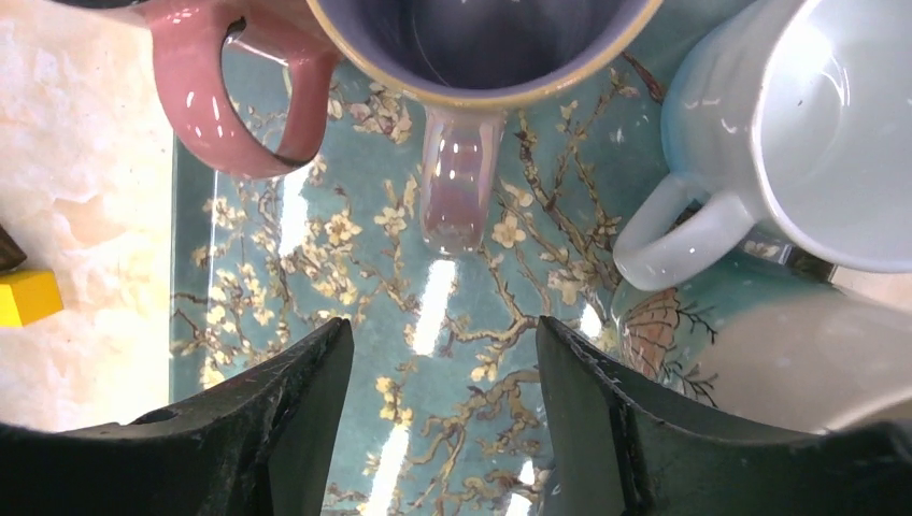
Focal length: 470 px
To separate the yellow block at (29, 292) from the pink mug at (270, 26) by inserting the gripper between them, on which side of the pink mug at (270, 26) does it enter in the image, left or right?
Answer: left
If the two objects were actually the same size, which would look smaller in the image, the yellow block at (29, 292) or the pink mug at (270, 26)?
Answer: the yellow block
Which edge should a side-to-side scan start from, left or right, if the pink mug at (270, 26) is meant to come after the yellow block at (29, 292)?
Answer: left
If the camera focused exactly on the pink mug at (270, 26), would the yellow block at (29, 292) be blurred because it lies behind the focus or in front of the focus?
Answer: behind the focus
